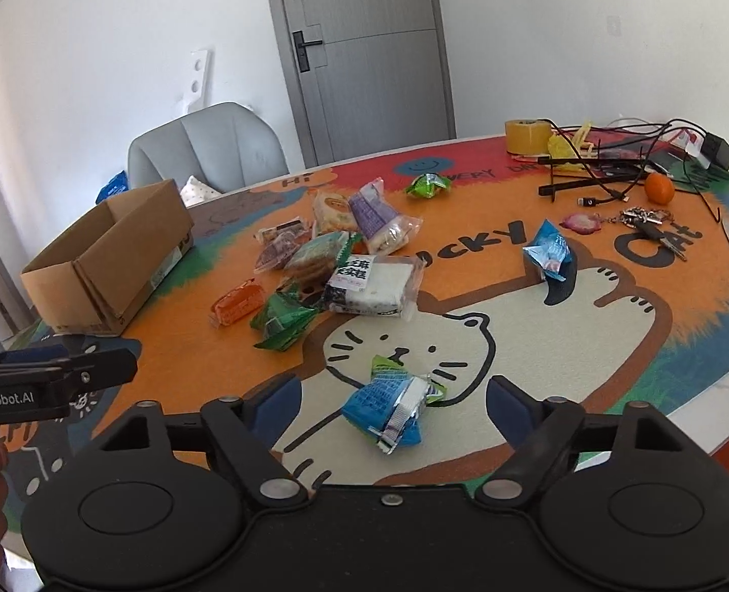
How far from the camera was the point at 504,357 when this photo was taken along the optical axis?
0.23 metres

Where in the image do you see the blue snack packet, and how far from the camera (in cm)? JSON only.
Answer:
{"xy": [389, 408], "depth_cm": 19.1}

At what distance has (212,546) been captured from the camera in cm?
4.2

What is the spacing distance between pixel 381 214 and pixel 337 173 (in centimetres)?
28.7

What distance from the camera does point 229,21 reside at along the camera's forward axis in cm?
145.6

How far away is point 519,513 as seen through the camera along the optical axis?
0.05 metres

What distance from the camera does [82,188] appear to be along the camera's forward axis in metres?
1.80

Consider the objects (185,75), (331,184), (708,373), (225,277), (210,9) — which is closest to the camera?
(708,373)

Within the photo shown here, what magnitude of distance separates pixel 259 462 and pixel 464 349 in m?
0.20

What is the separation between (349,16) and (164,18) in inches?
38.79

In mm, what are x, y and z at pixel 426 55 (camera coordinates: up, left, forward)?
(1272, -307, 1699)

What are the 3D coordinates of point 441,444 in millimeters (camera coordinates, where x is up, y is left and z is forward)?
(-82, -41, 195)

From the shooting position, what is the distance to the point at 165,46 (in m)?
1.46

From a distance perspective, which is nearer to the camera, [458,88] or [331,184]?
[331,184]

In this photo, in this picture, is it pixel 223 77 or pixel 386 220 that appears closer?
pixel 386 220

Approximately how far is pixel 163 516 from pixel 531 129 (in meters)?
0.62

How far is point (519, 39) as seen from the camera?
3.266ft

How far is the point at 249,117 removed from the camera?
38.61 inches
